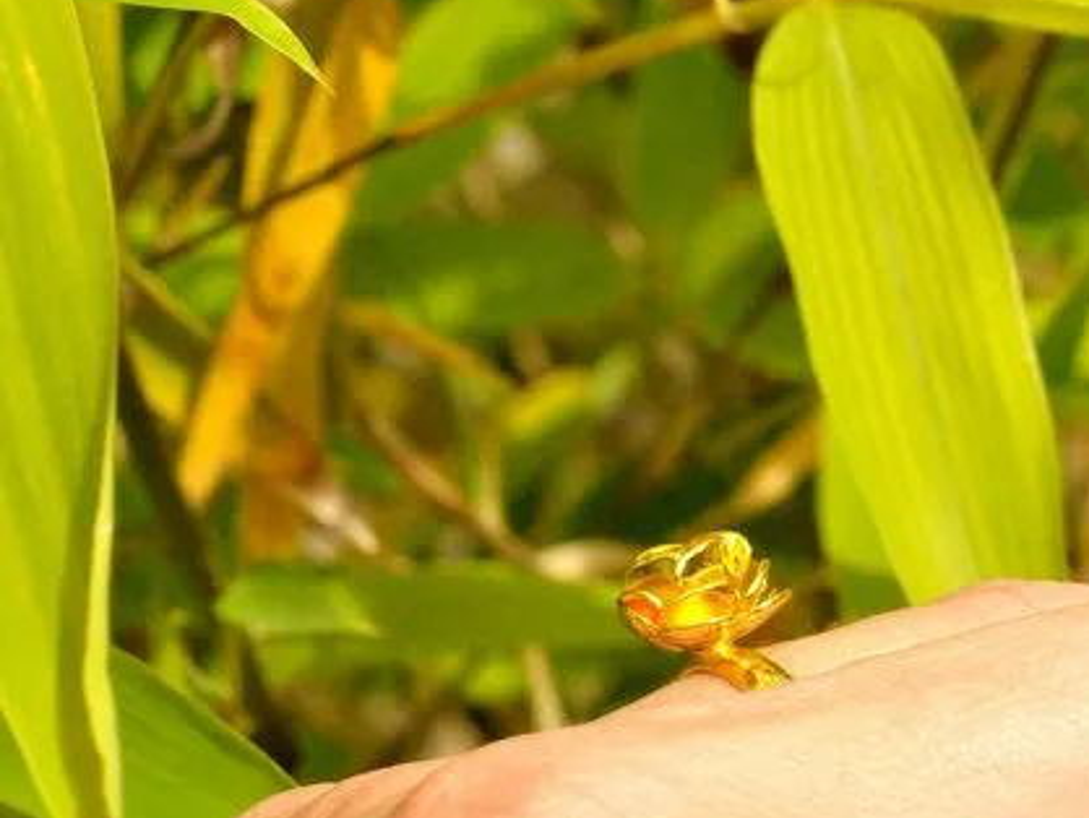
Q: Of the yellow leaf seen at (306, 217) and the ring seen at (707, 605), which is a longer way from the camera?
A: The yellow leaf.
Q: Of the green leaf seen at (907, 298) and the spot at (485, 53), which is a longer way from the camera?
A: The spot at (485, 53).
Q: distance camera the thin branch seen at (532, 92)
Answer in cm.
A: ~43.4 cm.
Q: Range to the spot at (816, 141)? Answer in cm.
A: ~41.4 cm.
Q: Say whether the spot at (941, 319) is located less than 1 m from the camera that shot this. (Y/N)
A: Y.
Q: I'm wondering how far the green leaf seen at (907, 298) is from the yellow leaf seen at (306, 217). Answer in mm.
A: ~89 mm.
